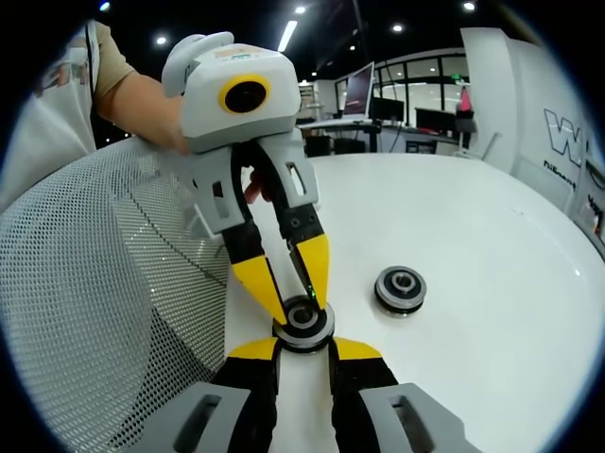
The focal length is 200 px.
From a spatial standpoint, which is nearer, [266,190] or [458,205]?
[266,190]

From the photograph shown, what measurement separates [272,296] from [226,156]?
9.2 centimetres

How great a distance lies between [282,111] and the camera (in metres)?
0.092

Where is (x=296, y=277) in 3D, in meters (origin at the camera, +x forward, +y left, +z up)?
(0.180, 0.008, -0.035)

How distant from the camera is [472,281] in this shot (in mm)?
146

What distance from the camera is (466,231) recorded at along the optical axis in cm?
21.3

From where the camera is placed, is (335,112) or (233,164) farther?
(335,112)

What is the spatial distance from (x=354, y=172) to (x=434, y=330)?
14.65 inches

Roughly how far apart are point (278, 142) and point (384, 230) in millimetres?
166

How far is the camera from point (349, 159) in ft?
1.708

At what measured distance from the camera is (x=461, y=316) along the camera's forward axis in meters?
0.120

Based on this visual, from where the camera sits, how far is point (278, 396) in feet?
0.311

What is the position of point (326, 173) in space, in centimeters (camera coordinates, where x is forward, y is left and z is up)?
(41.9, -4.8, 14.6)

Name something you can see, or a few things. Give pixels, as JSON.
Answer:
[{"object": "white mesh chair", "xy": [114, 284]}]

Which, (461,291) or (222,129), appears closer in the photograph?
(222,129)

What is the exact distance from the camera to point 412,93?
2306 millimetres

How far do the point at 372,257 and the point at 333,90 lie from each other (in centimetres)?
456.7

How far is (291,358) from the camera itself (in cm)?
11.8
